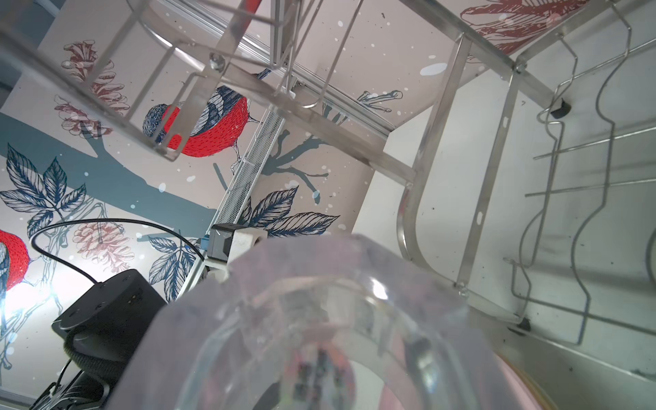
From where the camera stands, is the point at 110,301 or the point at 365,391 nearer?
the point at 365,391

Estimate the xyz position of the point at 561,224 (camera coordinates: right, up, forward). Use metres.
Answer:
(0.222, -0.020, 0.218)

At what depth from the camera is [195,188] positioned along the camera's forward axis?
26.21 inches

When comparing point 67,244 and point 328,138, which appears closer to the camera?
point 328,138

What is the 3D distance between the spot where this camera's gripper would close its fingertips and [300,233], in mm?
648

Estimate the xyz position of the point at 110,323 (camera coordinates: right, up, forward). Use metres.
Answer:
(-0.172, -0.091, 0.183)

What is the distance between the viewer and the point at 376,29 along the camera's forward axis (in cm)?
50.1

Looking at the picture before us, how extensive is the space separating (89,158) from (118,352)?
2.164 ft

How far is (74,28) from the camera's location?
0.603 m

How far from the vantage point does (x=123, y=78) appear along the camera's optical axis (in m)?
0.629

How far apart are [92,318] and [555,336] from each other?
0.370 m

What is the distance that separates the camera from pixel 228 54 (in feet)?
0.523

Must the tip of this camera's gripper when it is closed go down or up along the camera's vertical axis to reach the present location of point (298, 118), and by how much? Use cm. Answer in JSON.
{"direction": "up", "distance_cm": 11.1}

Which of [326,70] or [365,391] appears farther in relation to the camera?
[326,70]

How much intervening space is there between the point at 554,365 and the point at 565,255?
8.6 cm

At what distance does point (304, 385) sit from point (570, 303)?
0.804 feet

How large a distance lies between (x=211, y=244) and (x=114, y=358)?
4.27 inches

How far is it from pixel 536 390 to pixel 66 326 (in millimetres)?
352

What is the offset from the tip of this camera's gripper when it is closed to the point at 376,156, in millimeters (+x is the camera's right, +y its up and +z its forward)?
(42, 85, 97)

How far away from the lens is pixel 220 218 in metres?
0.634

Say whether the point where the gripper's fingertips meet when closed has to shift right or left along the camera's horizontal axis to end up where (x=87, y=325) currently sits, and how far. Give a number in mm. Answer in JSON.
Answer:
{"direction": "left", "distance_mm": 181}

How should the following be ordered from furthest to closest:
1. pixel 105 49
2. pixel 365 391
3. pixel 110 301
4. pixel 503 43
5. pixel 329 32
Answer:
pixel 105 49, pixel 329 32, pixel 503 43, pixel 110 301, pixel 365 391

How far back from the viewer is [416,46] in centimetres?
49.3

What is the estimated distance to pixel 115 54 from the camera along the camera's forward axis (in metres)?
0.625

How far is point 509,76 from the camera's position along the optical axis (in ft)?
0.797

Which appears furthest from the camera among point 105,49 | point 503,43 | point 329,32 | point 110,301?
point 105,49

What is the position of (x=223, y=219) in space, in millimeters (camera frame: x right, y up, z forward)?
(-284, -45, 635)
